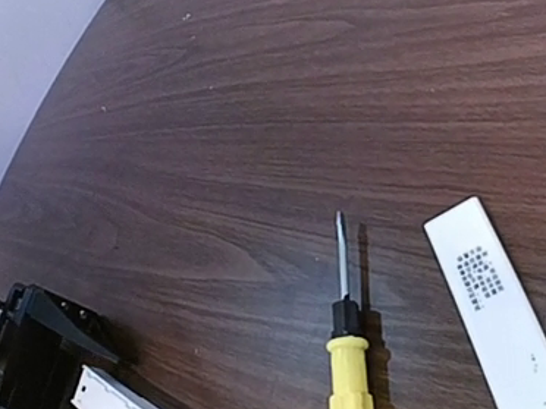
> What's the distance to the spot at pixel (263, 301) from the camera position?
Its depth is about 10.8 inches.
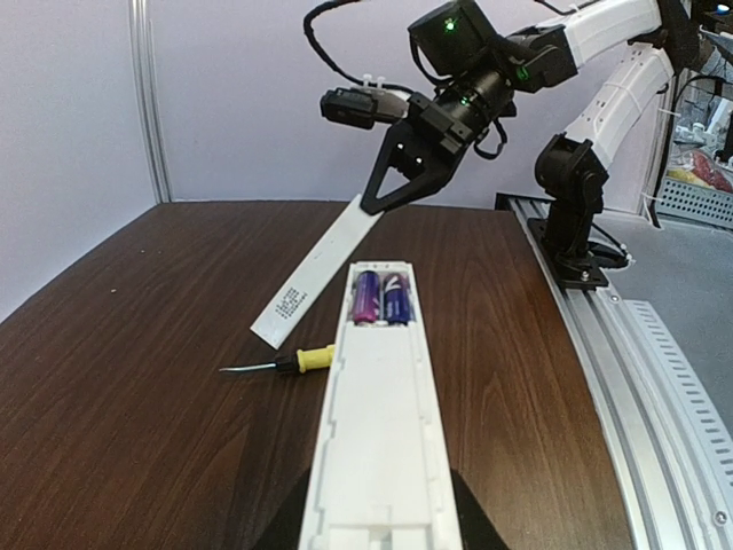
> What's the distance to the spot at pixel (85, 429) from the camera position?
Its depth is about 9.5 inches.
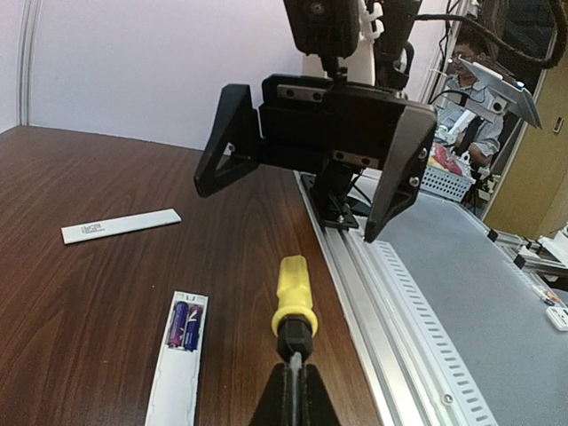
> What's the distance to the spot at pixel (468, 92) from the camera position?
Its depth is about 25.4 inches.
